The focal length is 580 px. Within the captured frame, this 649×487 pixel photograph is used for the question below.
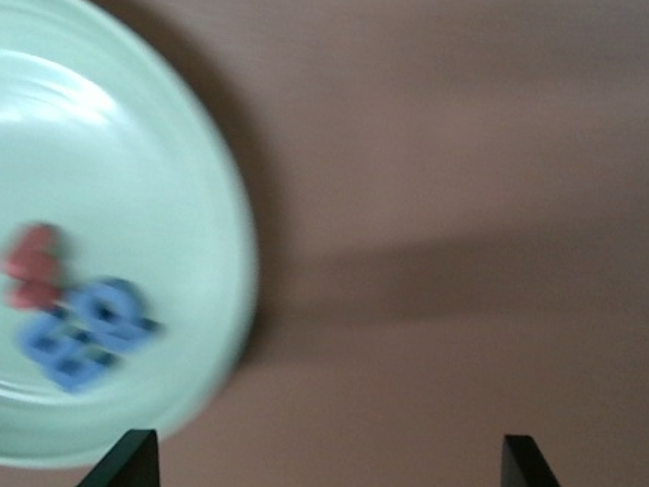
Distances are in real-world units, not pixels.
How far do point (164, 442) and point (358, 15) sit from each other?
210mm

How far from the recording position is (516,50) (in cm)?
20.8

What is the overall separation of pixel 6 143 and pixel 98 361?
3.77 inches

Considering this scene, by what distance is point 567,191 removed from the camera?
0.223m

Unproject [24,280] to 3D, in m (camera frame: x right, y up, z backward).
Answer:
(-0.118, -0.015, -0.239)

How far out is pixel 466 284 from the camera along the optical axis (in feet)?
0.787

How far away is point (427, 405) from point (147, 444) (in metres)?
0.147

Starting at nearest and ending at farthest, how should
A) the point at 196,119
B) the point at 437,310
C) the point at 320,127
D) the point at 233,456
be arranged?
1. the point at 196,119
2. the point at 320,127
3. the point at 437,310
4. the point at 233,456

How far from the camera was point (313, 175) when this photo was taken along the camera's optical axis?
231mm

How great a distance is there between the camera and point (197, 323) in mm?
243

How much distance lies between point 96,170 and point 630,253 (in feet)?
0.711

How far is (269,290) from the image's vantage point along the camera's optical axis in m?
0.249

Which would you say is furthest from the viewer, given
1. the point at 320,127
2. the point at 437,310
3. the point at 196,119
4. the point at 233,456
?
the point at 233,456

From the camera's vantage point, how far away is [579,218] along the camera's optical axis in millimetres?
226

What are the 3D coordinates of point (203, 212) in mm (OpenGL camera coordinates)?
(-46, 12, -230)

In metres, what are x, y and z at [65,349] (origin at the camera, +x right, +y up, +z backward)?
(-0.109, -0.045, -0.253)

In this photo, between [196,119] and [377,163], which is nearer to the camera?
[196,119]

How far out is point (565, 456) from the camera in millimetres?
263

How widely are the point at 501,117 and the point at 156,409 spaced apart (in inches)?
7.21

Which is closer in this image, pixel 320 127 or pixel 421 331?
pixel 320 127

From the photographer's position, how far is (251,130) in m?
0.227

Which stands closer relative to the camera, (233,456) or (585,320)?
(585,320)

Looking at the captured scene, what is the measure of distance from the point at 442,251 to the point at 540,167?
0.051 metres
